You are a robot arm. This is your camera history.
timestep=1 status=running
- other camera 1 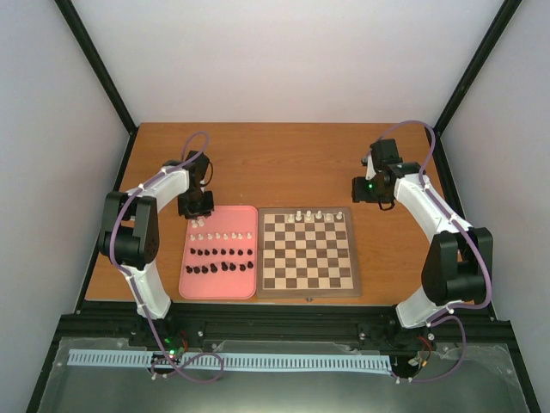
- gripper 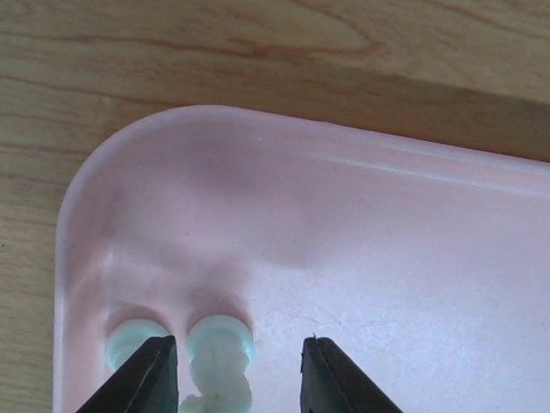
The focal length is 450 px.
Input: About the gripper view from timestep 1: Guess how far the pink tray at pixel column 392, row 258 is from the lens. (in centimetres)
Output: 11
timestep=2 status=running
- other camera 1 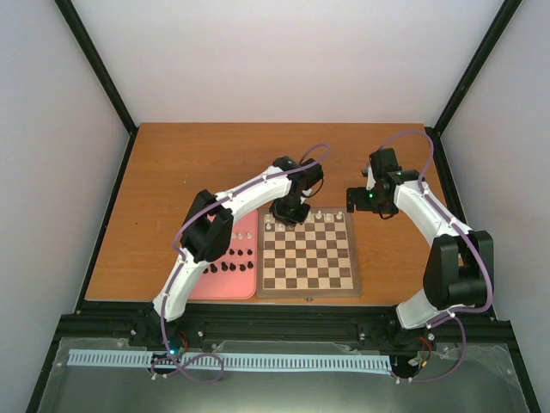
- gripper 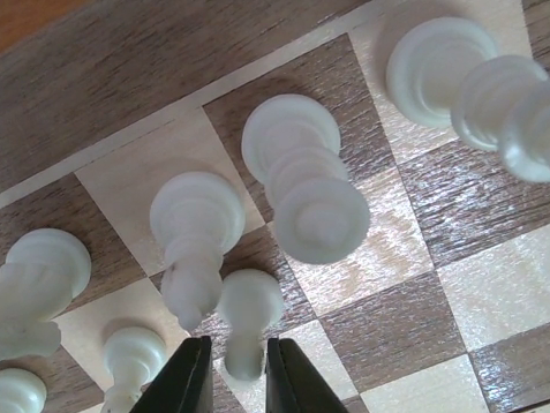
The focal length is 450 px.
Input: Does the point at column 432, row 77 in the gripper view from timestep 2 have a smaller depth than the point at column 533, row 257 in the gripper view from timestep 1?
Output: Yep.
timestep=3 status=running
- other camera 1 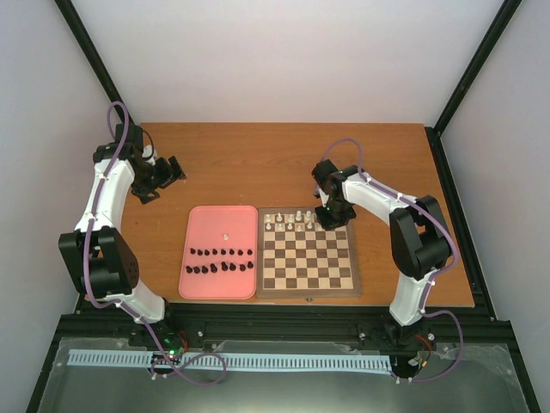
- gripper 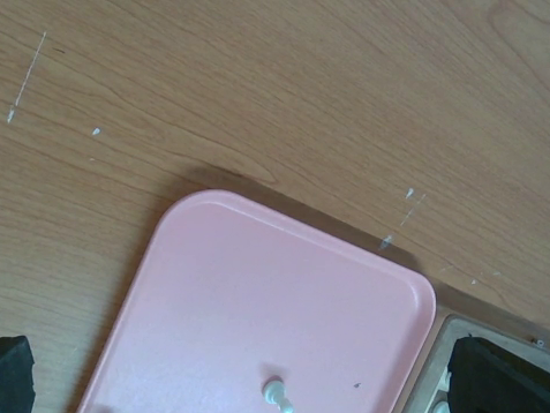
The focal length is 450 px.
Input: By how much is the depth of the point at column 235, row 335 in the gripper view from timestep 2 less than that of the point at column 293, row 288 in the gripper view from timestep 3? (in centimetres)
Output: 20
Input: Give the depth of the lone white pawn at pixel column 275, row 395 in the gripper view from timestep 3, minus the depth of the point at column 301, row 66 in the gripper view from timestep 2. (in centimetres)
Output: 21
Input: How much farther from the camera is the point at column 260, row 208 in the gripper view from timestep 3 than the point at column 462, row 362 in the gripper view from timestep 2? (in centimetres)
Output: 14
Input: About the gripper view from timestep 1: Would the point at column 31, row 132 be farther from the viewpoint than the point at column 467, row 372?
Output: Nope.
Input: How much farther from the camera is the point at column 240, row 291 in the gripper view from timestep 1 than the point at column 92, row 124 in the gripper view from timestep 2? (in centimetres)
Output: 3
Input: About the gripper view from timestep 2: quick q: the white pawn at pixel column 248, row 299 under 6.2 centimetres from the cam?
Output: Nope.
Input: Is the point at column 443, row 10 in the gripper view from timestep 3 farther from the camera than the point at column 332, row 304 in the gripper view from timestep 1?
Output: Yep.
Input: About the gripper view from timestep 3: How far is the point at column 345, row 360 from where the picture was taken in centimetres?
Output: 33
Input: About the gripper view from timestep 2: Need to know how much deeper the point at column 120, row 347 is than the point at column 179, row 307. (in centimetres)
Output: 4
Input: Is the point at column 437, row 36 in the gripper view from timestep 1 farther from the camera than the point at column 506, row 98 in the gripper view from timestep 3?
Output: Nope.
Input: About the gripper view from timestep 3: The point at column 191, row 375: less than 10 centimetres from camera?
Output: Nope.
